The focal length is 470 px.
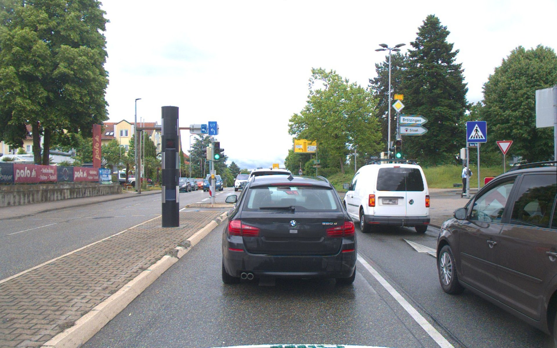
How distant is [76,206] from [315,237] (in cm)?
2284

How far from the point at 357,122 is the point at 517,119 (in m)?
17.1

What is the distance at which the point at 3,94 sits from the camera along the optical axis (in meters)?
33.5

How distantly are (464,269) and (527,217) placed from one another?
4.39 ft

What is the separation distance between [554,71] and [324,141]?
29.8 m

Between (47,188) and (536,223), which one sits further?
(47,188)

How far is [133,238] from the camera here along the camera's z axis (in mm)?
10041

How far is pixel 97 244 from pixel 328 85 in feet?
156

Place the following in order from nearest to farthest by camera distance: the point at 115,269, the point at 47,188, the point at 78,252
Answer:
the point at 115,269 → the point at 78,252 → the point at 47,188

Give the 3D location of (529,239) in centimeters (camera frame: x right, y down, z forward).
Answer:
(230, 61, 436)

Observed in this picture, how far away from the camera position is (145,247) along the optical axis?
346 inches

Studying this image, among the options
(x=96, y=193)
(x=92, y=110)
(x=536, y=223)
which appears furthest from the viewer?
(x=92, y=110)

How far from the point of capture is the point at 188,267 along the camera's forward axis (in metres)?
7.59

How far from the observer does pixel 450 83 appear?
191 ft

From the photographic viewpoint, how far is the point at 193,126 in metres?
41.8

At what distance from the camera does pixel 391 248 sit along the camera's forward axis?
9.91 meters

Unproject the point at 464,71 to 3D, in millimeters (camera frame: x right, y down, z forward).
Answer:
(22830, -11979, 59027)

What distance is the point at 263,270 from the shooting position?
218 inches

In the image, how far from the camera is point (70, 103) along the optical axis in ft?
124

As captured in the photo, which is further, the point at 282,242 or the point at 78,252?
the point at 78,252

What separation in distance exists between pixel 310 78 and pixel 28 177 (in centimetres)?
3671

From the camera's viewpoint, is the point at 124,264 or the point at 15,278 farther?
the point at 124,264

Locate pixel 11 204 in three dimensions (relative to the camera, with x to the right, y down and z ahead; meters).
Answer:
(-13.28, 1.58, 22.93)
